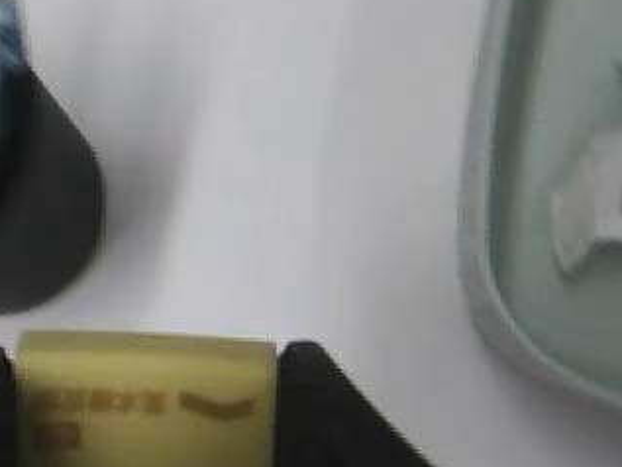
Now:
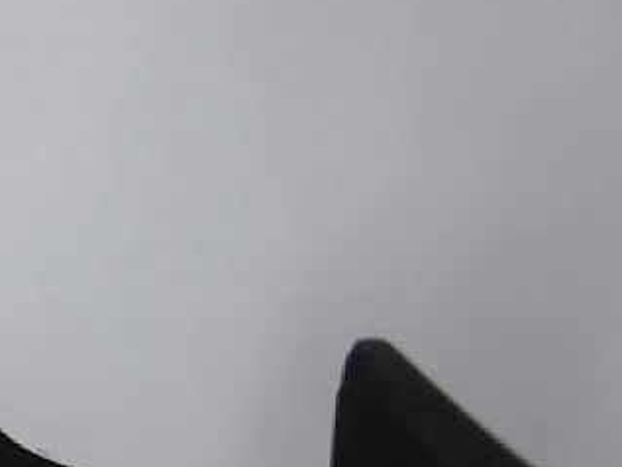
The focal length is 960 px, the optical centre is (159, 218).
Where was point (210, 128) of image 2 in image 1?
out of view
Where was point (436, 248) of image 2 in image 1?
out of view
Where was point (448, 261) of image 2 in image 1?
out of view
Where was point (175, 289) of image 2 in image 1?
out of view
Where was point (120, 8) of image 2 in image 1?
out of view
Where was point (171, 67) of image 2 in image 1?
out of view
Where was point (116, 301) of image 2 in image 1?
out of view
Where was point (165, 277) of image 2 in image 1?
out of view
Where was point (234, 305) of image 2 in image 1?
out of view
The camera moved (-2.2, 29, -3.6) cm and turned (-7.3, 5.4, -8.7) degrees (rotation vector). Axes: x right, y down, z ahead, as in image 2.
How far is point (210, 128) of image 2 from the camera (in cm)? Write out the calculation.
In image 1: out of view, so can't triangulate
Depth by eye ≈ 34.0 cm
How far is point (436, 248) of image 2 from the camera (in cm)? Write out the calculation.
In image 1: out of view, so can't triangulate
Depth by eye ≈ 33.6 cm
